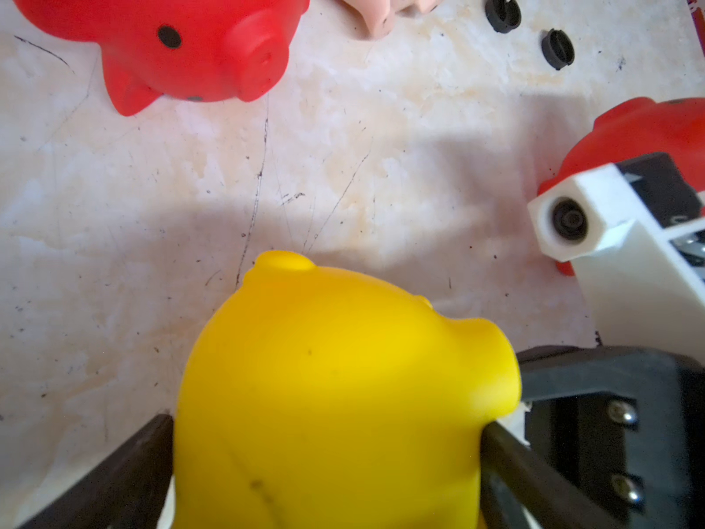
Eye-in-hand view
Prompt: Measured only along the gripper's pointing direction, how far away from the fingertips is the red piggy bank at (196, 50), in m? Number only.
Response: 0.068

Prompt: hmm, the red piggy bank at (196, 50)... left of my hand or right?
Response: left

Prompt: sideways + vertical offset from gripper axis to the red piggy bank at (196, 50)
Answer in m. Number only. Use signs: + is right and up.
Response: (-0.045, 0.104)

